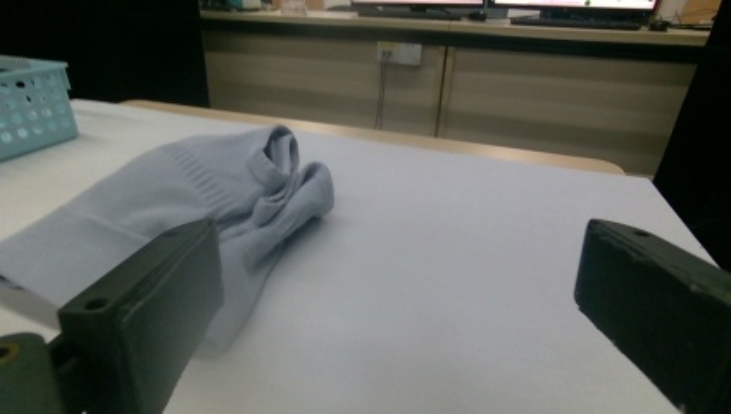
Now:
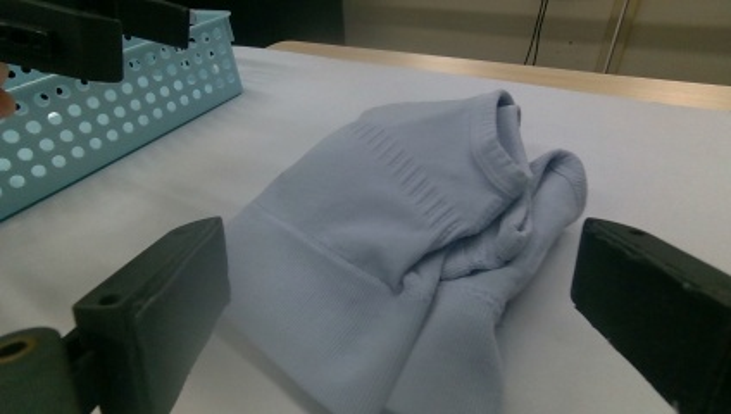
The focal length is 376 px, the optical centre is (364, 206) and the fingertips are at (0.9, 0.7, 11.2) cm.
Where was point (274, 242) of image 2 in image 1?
[80, 229]
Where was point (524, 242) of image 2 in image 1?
[273, 211]
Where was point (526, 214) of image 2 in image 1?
[281, 197]
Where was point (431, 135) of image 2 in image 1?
[221, 151]
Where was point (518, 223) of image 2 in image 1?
[269, 199]
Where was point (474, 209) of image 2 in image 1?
[244, 195]
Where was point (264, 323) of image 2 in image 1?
[60, 285]
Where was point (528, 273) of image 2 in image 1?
[277, 233]
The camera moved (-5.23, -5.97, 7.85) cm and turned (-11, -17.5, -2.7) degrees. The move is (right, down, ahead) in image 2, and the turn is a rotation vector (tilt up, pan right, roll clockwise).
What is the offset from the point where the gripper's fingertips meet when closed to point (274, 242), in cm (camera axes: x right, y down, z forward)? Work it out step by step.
Same point in image 1: (80, 229)
Lens distortion: small
With the camera's turn undone = (80, 229) rotated by (11, 17.5, 2.7) degrees = (230, 149)
Disparity in y = 149 − 242 = -93 px
Pixels from centre = 149 − 206 = -57 px
Depth = (focal length × move down − pixels from centre × move ahead) ÷ disparity = (376 × (-5.97) − (-57) × 7.85) ÷ (-93) = (-2244.72 − (-447.45)) ÷ (-93) = -1797.27 ÷ (-93) = 19.3 cm
Right of the camera = (x − centre x) × depth ÷ focal length = (274 − 364) × 19.3 ÷ 376 = -4.6 cm
Down from the camera = (y − centre y) × depth ÷ focal length = (242 − 206) × 19.3 ÷ 376 = 1.8 cm
Offset = (right, down, depth) − fingertips = (-4.6, 1.8, 19.3) − (0.9, 0.7, 11.2) = (-5.5, 1.1, 8.1) cm
Between the fingers? no
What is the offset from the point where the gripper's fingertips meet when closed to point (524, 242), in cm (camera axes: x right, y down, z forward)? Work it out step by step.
Same point in image 1: (273, 211)
Lens distortion: small
With the camera's turn undone = (273, 211) rotated by (11, 17.5, 2.7) degrees = (391, 137)
Disparity in x = 391 − 524 = -133 px
Pixels from centre = 391 − 364 = 27 px
Depth = (focal length × move right − pixels from centre × move ahead) ÷ disparity = (376 × (-5.23) − 27 × 7.85) ÷ (-133) = (-1966.48 − 211.95) ÷ (-133) = -2178.43 ÷ (-133) = 16.4 cm
Right of the camera = (x − centre x) × depth ÷ focal length = (524 − 364) × 16.4 ÷ 376 = 7.0 cm
Down from the camera = (y − centre y) × depth ÷ focal length = (242 − 206) × 16.4 ÷ 376 = 1.6 cm
Offset = (right, down, depth) − fingertips = (7.0, 1.6, 16.4) − (0.9, 0.7, 11.2) = (6.1, 0.9, 5.2) cm
Between the fingers? no
